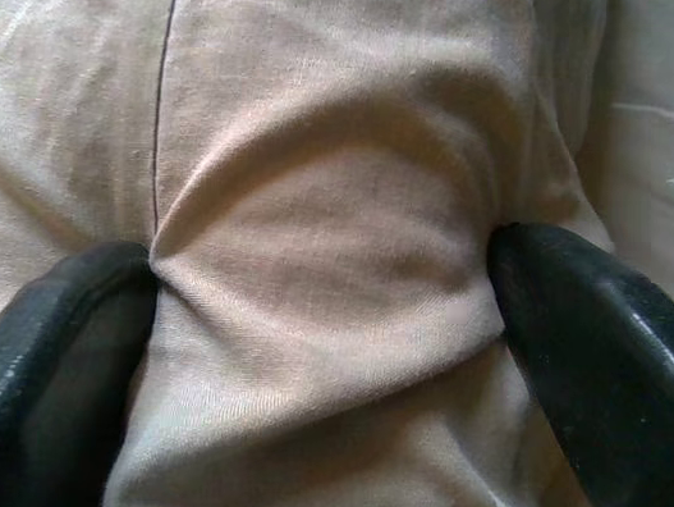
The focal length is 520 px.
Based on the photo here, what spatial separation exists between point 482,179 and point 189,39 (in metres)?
0.056

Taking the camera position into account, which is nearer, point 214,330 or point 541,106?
point 214,330

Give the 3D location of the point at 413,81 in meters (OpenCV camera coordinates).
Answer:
(0.012, -0.027, 0.082)

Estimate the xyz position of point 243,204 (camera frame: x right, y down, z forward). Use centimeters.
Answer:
(-1.5, -0.8, 8.2)

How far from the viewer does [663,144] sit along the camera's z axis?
18.6cm

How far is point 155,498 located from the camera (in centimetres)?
6.6

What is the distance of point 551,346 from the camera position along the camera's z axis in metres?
0.083

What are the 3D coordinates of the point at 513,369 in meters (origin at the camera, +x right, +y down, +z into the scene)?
(0.031, 0.020, 0.090)

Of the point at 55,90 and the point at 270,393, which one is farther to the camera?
the point at 55,90

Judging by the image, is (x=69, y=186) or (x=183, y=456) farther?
(x=69, y=186)

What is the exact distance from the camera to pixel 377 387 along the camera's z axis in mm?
72

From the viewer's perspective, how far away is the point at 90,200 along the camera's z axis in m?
0.092

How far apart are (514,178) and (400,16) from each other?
37 millimetres

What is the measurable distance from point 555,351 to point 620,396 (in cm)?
1.6

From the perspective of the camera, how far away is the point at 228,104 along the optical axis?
8.2 cm

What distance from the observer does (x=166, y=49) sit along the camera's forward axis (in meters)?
0.086

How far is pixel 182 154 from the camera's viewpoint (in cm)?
8.5

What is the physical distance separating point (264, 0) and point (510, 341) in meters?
0.073

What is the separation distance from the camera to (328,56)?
0.266ft

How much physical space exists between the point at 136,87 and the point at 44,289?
0.039m
